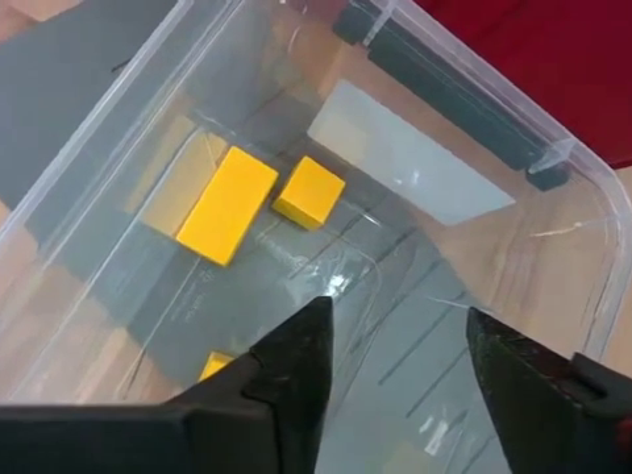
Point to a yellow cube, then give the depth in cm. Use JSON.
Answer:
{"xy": [311, 194], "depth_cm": 25.3}

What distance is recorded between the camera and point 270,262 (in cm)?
27.7

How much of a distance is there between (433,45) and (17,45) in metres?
0.229

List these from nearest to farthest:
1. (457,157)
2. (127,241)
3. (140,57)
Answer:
(140,57)
(457,157)
(127,241)

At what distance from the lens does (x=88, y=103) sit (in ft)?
0.843

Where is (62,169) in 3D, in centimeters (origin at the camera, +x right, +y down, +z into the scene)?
(-6.4, -1.7, 11.5)

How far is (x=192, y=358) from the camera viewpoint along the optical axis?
26.0cm

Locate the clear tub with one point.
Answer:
(605, 250)

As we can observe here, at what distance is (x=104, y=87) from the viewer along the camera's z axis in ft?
0.852

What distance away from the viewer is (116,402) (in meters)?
0.248

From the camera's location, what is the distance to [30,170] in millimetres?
247

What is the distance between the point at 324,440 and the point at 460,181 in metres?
0.187

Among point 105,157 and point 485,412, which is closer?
point 105,157

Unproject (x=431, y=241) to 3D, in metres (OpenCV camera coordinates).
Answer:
(0.086, 0.003, 0.310)

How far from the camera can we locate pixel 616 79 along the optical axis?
0.721 ft

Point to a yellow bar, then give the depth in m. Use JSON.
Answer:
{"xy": [225, 204], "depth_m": 0.238}

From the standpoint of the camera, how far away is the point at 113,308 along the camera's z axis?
0.252 metres

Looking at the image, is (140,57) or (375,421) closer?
(140,57)

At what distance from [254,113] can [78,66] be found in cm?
10.1

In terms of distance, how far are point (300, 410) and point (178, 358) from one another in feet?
0.665
